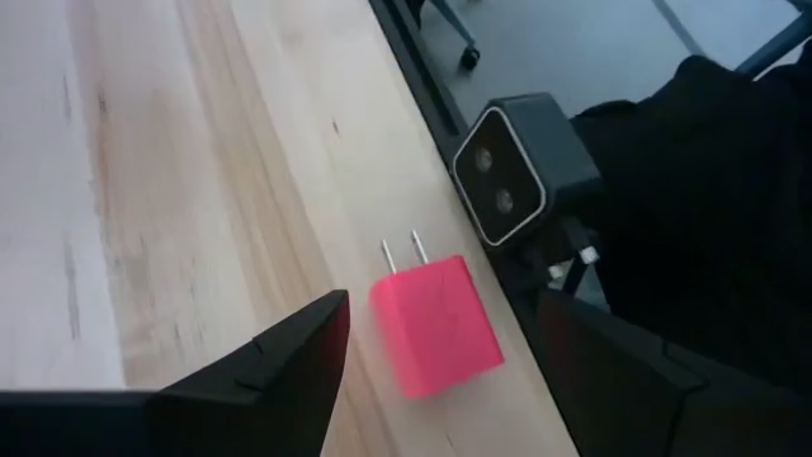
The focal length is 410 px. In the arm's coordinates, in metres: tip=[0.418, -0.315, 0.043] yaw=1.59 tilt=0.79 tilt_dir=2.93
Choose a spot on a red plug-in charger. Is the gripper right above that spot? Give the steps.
Red plug-in charger: at (444, 349)
Spot straight below the gripper: (429, 318)
Gap right in the image ≈ 0.005 m
Gap up in the image ≈ -0.009 m
Image right, in the arm's axes = (cos(yaw), sin(yaw)) = (cos(1.59), sin(1.59)) = (-0.019, 1.000)
Image up, in the arm's axes = (-sin(yaw), cos(yaw)) = (-1.000, -0.019)
Move = gap right × image right + gap up × image up = 0.005 × (-0.019, 1.000) + (-0.009) × (-1.000, -0.019) = (0.009, 0.005) m
New position = tip + move = (0.418, -0.315) + (0.009, 0.005) = (0.427, -0.310) m
Distance to move = √(0.009² + 0.005²) = 0.010 m
Lined up (within 0.02 m)? 0.010 < 0.02, so yes
